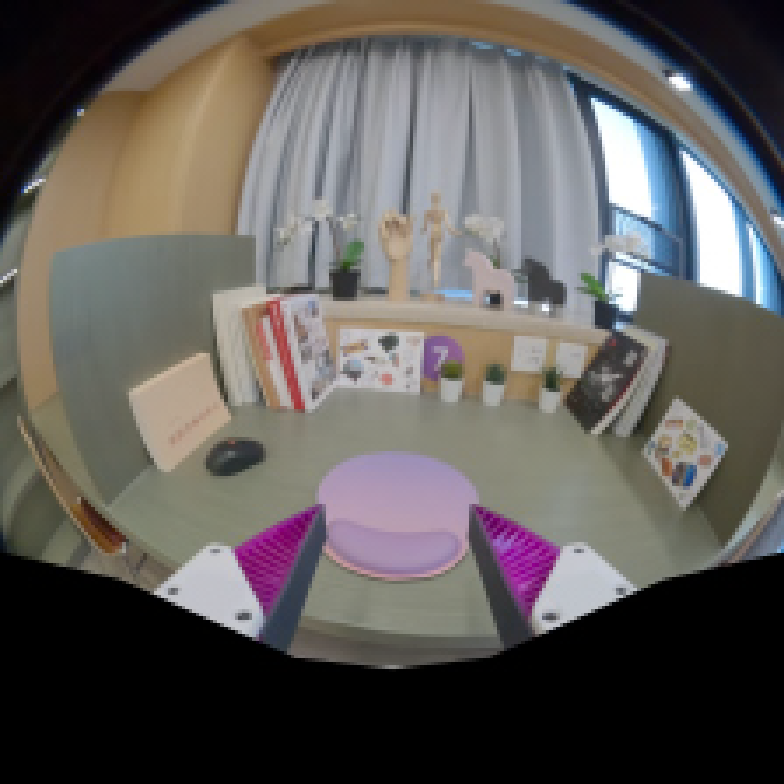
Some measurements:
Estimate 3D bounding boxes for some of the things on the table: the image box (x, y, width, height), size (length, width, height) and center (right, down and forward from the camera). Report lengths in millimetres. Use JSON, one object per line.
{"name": "purple mouse pad", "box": [318, 452, 162, 129], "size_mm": [239, 214, 20], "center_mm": [5, 151, 400]}

